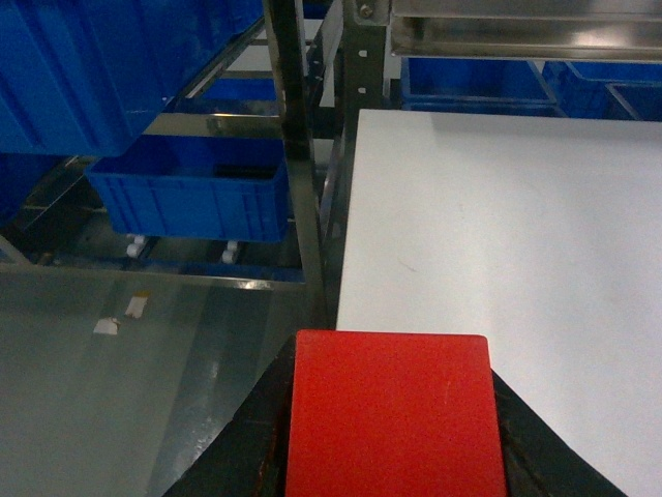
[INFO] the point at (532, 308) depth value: 308 mm.
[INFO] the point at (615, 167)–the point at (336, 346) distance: 438 mm.
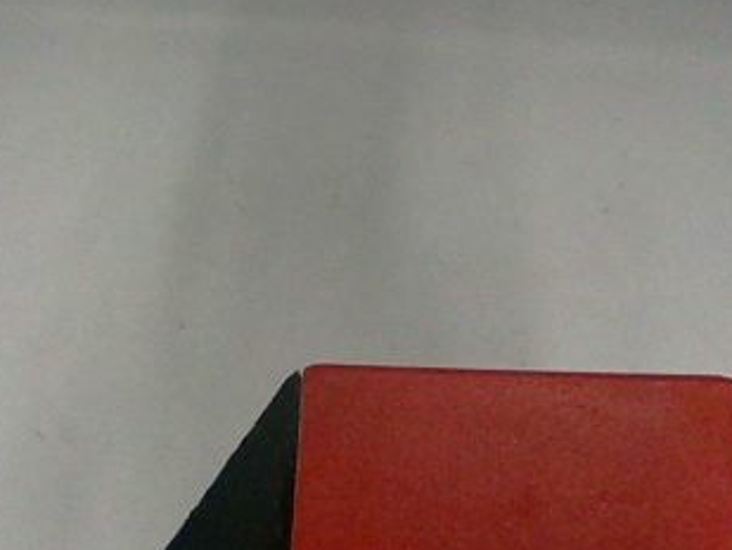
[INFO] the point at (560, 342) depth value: 293 mm.
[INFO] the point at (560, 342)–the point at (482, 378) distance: 220 mm.
